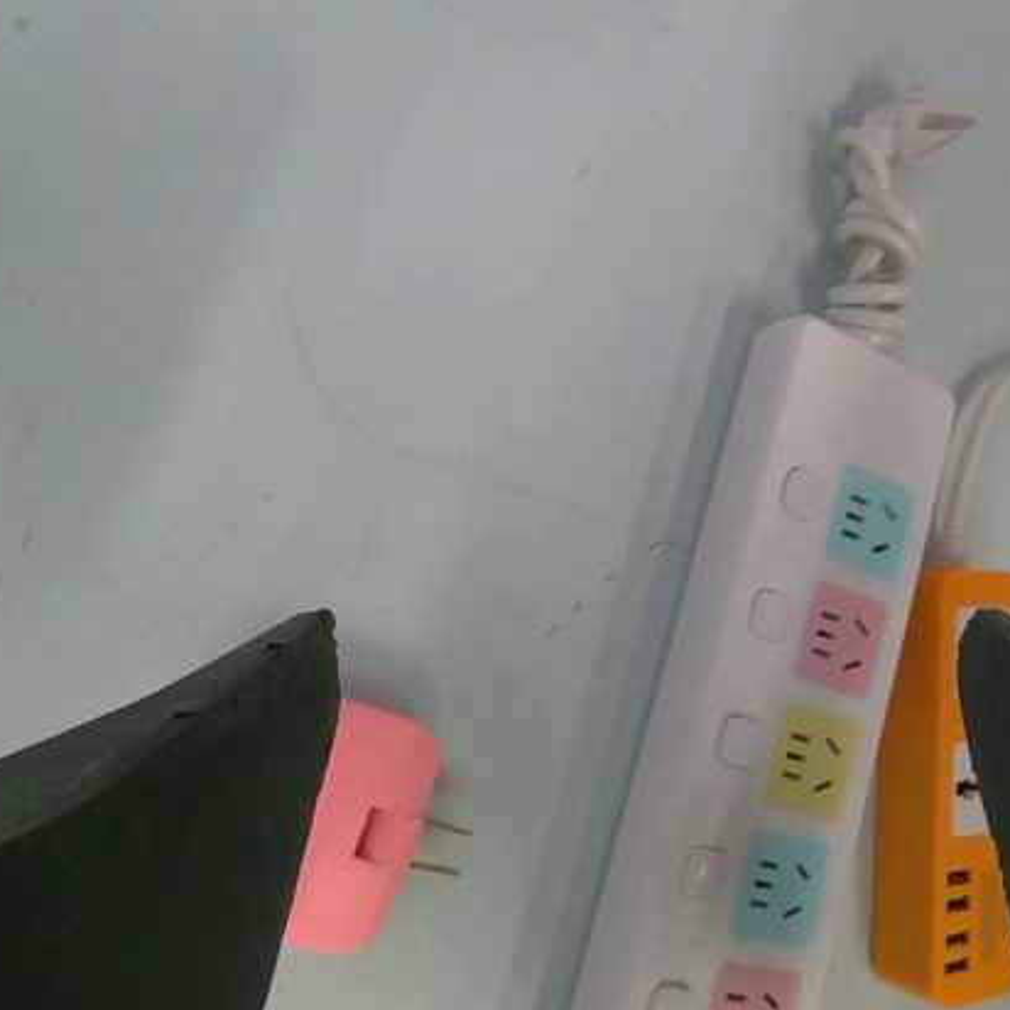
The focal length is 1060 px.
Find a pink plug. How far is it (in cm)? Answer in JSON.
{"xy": [359, 827], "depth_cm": 28.9}
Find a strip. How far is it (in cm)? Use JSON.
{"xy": [800, 724], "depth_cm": 34.8}
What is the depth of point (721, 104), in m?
0.381
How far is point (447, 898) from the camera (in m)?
0.317
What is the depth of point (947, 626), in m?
0.384
